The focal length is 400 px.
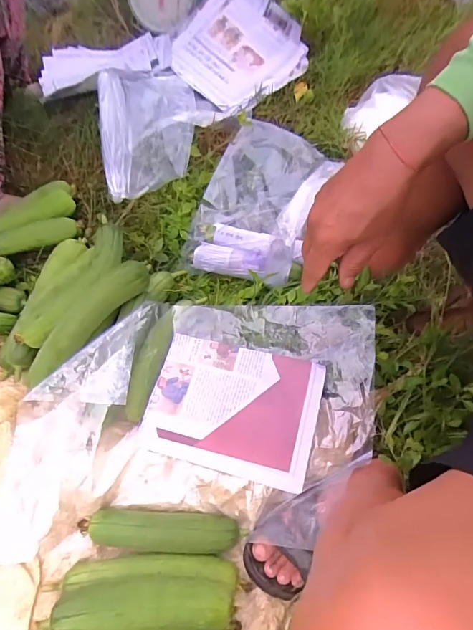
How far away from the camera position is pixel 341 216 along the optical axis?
1.157 feet

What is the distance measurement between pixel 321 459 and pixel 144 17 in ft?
4.002

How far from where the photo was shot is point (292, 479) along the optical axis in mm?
618

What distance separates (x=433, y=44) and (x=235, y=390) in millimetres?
1000

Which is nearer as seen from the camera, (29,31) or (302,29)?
(302,29)

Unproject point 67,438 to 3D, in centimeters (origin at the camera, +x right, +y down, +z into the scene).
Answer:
(-26.6, 19.6, 66.1)

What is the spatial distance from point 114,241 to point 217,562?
1.776 ft

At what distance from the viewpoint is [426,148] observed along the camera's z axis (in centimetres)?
32.1

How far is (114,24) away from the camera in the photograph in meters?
1.130

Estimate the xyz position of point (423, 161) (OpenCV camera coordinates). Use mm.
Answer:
(159, -130, 329)

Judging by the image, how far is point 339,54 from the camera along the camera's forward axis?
0.969 metres

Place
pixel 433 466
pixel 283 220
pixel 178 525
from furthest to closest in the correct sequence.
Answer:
pixel 283 220 → pixel 178 525 → pixel 433 466

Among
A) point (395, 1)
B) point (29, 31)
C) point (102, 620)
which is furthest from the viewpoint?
point (29, 31)

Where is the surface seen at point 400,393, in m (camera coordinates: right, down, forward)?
(0.269, 0.127, 0.646)

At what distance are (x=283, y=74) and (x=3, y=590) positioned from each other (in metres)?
1.175

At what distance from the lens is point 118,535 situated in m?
0.614

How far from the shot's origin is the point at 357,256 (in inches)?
15.34

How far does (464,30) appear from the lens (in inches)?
39.02

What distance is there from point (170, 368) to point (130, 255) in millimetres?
281

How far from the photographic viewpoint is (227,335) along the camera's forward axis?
711mm

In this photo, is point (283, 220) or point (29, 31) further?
point (29, 31)

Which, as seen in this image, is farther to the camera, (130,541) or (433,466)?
(130,541)

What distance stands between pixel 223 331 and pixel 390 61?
822mm
